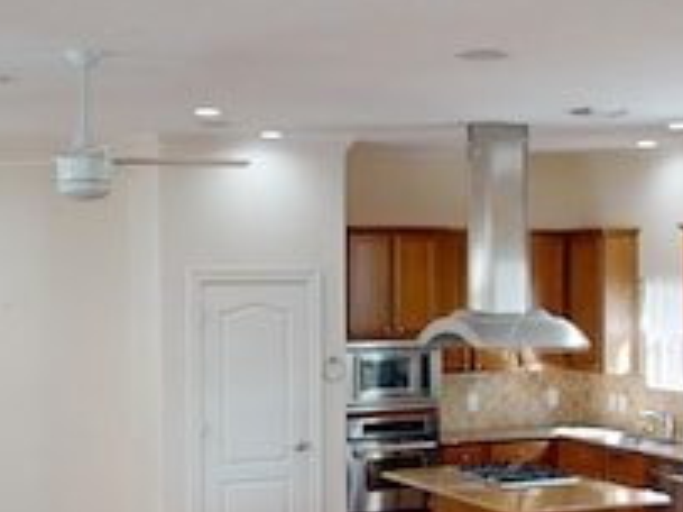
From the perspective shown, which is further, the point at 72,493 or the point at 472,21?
the point at 72,493

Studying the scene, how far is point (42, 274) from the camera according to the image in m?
8.60

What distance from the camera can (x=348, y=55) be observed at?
520 cm

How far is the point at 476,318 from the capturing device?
7.97 metres

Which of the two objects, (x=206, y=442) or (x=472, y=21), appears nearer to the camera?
(x=472, y=21)

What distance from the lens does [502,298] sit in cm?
801

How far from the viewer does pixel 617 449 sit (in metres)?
8.71

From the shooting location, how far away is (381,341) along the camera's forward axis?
9.10 meters

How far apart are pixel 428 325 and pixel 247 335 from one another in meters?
1.27

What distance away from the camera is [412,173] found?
9763 millimetres

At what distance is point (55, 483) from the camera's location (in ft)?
28.3

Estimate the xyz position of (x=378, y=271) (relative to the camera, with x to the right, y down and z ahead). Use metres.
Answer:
(0.26, 0.11, 9.26)

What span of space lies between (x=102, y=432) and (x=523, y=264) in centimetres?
298

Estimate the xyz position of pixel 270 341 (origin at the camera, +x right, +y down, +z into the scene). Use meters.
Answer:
(-0.45, 0.56, 8.56)

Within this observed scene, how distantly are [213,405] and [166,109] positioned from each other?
224 cm

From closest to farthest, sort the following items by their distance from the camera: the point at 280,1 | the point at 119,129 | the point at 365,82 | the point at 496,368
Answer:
the point at 280,1, the point at 365,82, the point at 119,129, the point at 496,368

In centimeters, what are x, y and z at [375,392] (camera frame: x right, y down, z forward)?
(23, 93, 903)

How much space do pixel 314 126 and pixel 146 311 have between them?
1.69 metres

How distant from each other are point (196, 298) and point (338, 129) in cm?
139

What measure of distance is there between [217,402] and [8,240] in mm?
1685

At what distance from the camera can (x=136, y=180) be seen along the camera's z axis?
861cm

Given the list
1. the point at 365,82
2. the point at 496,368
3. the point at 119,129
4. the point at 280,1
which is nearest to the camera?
the point at 280,1

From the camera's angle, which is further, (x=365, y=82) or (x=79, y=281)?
(x=79, y=281)
